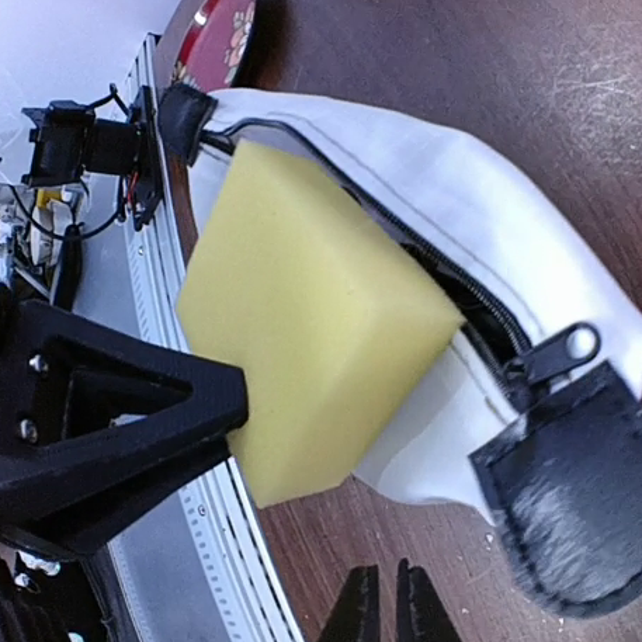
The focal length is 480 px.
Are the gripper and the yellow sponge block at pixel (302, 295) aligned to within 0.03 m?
Nope
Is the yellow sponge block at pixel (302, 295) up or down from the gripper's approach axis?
Up
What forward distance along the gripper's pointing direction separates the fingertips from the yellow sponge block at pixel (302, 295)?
4 cm
